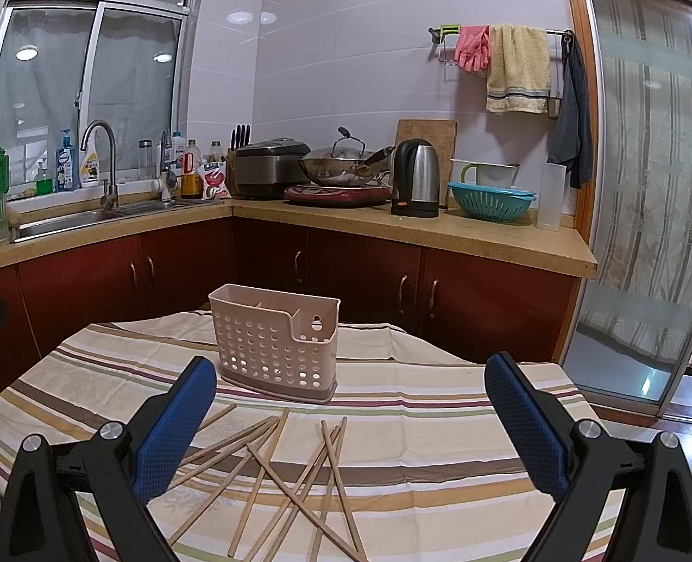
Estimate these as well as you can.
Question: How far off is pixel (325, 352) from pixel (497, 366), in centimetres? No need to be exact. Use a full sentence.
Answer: A string stretched from pixel (497, 366) to pixel (325, 352) would measure 36 centimeters.

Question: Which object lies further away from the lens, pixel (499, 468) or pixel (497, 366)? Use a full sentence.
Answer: Between pixel (497, 366) and pixel (499, 468), the one that lies farther from the camera is pixel (499, 468).

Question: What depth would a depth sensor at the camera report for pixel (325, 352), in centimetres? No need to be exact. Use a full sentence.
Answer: Seen from the camera, pixel (325, 352) lies at a depth of 45 centimeters.

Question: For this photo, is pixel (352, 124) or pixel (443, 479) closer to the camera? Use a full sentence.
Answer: Looking at pixel (352, 124) and pixel (443, 479), what sits nearer the lens is pixel (443, 479).

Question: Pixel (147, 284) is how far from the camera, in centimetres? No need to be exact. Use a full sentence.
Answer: In camera coordinates, pixel (147, 284) has a depth of 92 centimeters.

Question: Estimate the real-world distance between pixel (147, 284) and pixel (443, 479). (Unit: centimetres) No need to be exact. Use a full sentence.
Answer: As the crow flies, pixel (147, 284) to pixel (443, 479) is 97 centimeters.

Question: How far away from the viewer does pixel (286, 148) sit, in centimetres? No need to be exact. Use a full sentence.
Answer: Pixel (286, 148) lies at roughly 124 centimeters from the camera.

